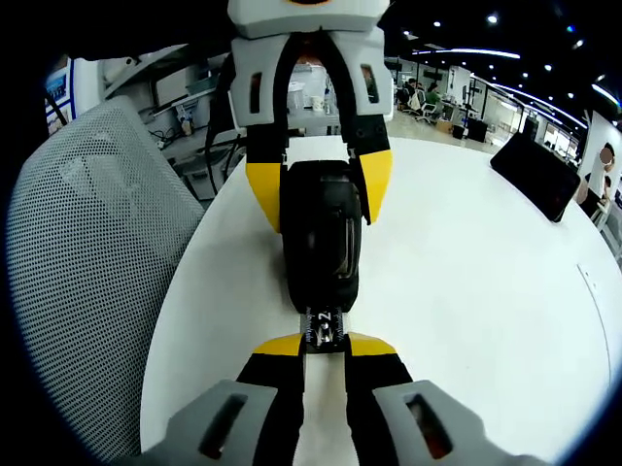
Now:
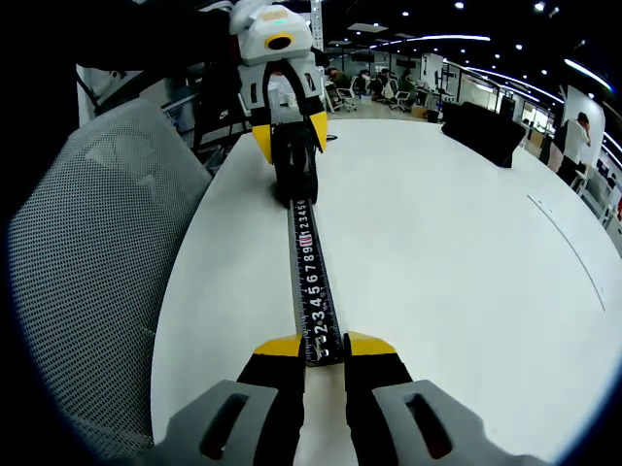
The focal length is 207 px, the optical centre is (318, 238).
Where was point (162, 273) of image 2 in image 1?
[137, 359]
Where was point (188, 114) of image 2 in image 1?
[203, 109]
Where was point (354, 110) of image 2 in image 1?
hidden
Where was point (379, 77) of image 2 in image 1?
[406, 86]
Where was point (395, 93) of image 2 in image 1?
[421, 105]
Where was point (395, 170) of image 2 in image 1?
[455, 235]
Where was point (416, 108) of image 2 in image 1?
[442, 122]
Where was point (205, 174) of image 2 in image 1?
[196, 206]
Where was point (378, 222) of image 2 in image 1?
[436, 349]
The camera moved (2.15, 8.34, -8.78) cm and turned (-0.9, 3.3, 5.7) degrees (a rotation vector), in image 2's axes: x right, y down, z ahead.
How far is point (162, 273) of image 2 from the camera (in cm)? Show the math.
Same point in image 1: (137, 359)
Lens distortion: too large to triangulate
Depth by eye ~ 18.5 cm
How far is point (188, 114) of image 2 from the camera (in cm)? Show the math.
Same point in image 1: (203, 109)
Lens distortion: too large to triangulate
Depth by eye ~ 95.1 cm
